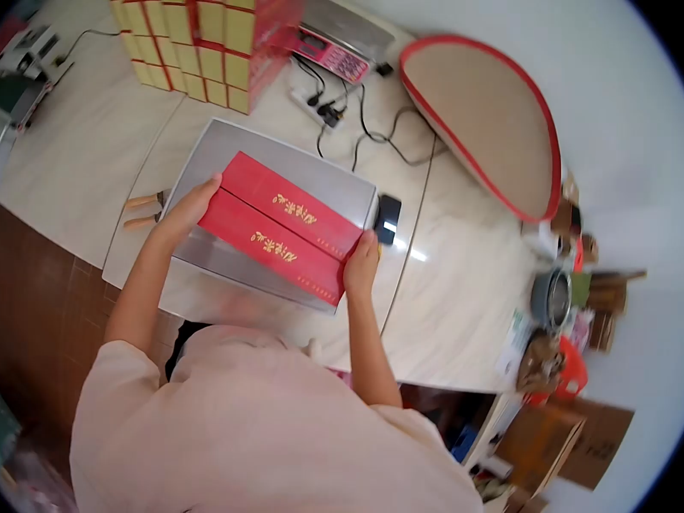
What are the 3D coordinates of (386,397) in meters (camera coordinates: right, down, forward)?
(0.076, 0.226, 0.378)

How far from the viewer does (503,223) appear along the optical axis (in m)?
0.933

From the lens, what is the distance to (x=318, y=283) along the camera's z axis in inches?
16.05

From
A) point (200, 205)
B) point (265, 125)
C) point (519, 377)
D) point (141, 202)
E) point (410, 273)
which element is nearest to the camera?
point (200, 205)

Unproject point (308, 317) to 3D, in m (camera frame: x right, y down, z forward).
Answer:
(-0.079, 0.149, 0.627)

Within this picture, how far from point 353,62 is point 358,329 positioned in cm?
75.1

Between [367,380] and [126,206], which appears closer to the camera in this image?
[367,380]

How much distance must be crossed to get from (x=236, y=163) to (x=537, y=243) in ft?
3.987

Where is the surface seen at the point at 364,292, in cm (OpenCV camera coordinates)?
(3.4, 5.5, 40.3)

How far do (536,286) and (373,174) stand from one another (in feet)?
3.110

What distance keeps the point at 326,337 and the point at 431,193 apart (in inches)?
21.49

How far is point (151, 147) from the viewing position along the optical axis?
0.507m

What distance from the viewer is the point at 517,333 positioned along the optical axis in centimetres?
96.8

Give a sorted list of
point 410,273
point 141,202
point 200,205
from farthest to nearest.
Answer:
point 410,273, point 141,202, point 200,205

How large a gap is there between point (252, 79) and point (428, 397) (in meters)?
1.965

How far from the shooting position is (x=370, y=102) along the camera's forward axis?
0.740 meters

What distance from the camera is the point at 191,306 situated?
22.57 inches

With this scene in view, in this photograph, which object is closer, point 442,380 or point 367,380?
point 367,380

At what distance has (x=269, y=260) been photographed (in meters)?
0.383

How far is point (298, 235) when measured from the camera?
0.399 m

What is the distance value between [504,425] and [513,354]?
44.5cm

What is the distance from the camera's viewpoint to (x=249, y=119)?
602 mm
